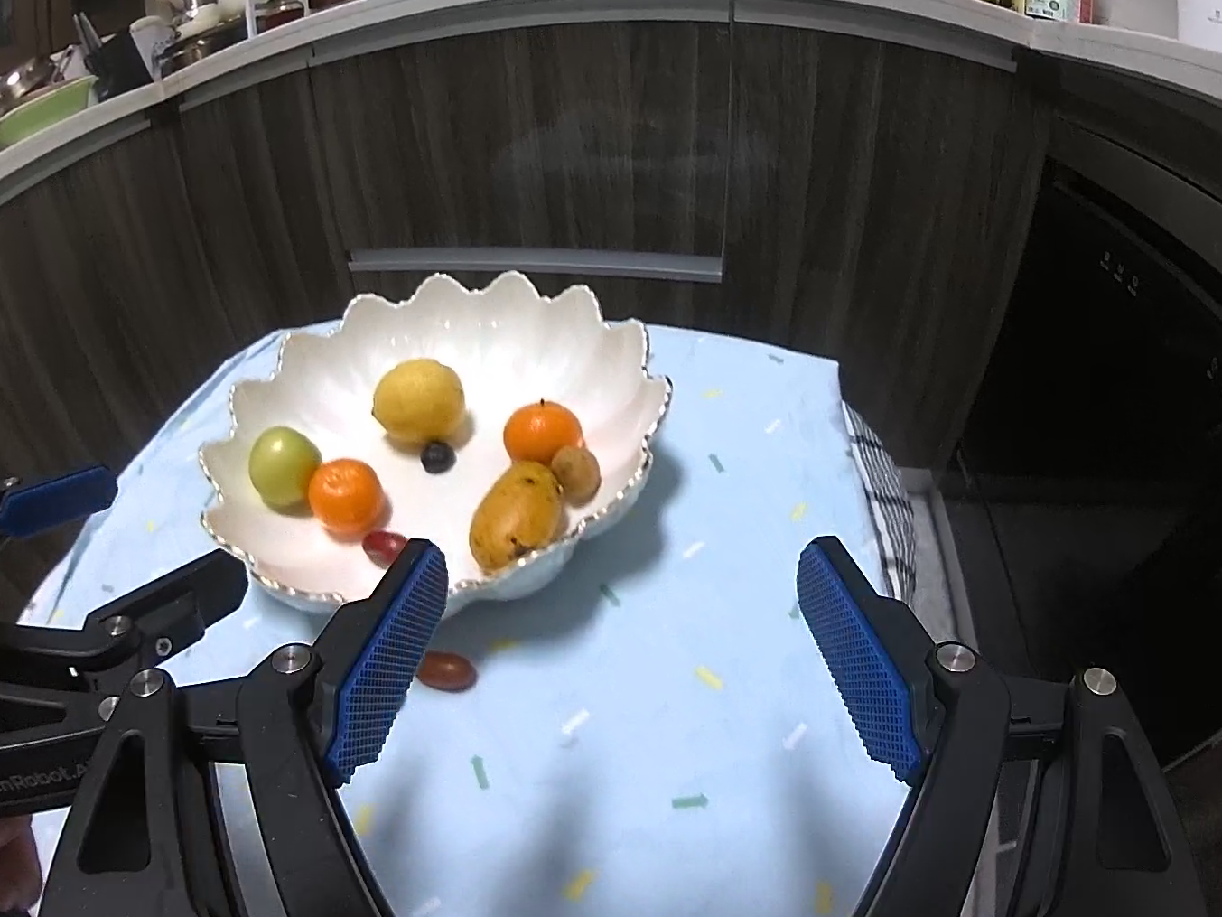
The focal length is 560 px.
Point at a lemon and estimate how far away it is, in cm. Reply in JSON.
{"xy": [420, 405], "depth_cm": 32.3}
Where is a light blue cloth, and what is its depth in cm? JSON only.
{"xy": [666, 670], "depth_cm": 23.3}
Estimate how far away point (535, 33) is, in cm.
56.1
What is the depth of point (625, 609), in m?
0.262
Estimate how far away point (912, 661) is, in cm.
7.2
